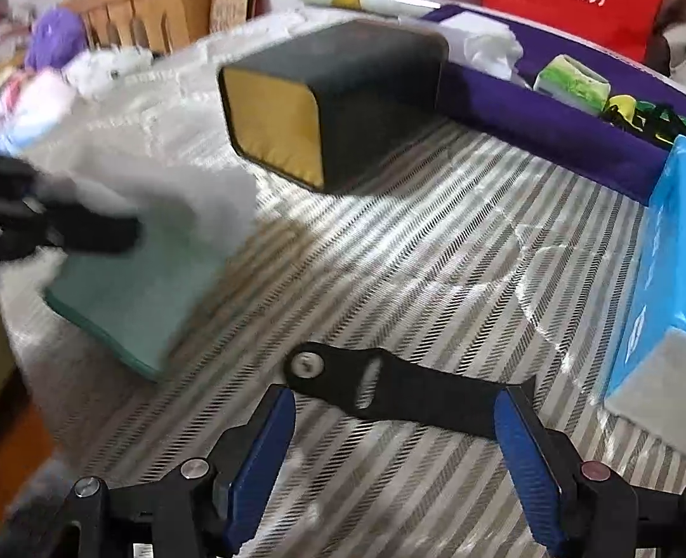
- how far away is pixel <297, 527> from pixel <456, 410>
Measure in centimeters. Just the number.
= 6.8
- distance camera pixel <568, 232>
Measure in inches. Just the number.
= 7.0
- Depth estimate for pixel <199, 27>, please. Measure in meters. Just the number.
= 0.803
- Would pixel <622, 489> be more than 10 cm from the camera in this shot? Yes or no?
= No
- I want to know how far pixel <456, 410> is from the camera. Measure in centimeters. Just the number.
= 12.8
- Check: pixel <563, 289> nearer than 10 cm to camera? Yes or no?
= No
